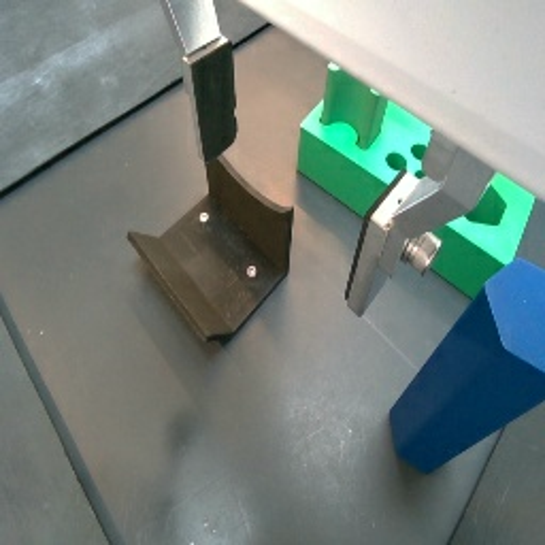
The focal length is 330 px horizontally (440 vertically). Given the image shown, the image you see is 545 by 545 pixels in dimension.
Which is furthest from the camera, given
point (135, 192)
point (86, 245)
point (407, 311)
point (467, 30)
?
point (135, 192)

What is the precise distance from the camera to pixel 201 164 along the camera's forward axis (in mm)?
414

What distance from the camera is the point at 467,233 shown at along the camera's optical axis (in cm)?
30.4

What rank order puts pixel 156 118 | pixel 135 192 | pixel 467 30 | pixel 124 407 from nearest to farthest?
pixel 467 30, pixel 124 407, pixel 135 192, pixel 156 118

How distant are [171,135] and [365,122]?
249 mm

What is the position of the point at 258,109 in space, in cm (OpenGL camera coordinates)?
(-1.1, 17.0, -46.2)

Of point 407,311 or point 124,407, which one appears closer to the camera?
point 124,407

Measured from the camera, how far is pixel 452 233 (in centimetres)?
30.8

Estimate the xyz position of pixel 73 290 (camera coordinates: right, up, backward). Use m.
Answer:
(-0.196, -0.014, -0.335)

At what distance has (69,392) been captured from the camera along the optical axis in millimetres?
290

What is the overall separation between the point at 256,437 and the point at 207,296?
110 millimetres

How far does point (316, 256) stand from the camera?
354 mm

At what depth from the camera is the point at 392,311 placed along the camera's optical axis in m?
0.326

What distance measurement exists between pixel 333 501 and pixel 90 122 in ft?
1.474

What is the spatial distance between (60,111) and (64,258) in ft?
0.656

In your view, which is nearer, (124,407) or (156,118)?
(124,407)

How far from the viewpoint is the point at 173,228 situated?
0.361 m

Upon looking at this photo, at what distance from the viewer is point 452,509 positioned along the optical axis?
25.2 cm

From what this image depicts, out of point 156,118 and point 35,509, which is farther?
point 156,118

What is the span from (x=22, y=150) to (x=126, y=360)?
0.284 meters

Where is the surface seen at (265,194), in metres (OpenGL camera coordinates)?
(-0.002, 0.069, -0.393)

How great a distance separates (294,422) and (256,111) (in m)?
0.320

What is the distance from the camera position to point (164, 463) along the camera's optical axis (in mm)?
266
